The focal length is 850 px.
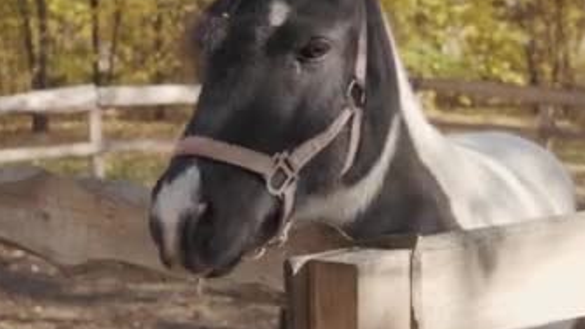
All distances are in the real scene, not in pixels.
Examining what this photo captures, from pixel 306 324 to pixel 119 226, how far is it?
98 centimetres

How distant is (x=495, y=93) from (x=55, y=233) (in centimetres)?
867

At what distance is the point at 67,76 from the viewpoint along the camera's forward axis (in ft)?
60.2

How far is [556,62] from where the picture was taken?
17.1 metres

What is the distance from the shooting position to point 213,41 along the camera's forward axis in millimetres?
2044

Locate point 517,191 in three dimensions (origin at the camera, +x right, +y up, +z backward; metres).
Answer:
(0.87, -0.10, -3.24)

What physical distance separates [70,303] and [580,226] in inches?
204

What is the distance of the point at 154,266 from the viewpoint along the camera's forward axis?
85.7 inches

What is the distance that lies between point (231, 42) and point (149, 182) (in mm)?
8802

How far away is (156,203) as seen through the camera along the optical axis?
1.81 m

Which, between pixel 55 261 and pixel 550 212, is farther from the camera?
pixel 550 212

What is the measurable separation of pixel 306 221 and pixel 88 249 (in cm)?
63

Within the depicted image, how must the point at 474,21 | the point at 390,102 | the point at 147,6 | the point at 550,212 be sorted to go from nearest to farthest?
the point at 390,102, the point at 550,212, the point at 474,21, the point at 147,6

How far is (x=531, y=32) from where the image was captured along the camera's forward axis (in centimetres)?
1695

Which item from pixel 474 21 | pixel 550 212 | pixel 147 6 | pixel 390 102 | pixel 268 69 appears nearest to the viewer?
pixel 268 69

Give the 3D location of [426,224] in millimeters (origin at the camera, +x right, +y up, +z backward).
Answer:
(376, -169, -2355)

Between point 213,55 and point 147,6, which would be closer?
point 213,55

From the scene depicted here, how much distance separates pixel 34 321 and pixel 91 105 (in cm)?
421

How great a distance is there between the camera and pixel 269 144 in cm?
196

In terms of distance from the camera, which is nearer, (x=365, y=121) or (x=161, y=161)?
(x=365, y=121)

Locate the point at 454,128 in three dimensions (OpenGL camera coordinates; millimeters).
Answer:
(2202, 486, -11392)

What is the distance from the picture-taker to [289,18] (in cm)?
204

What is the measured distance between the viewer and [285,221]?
1.98m
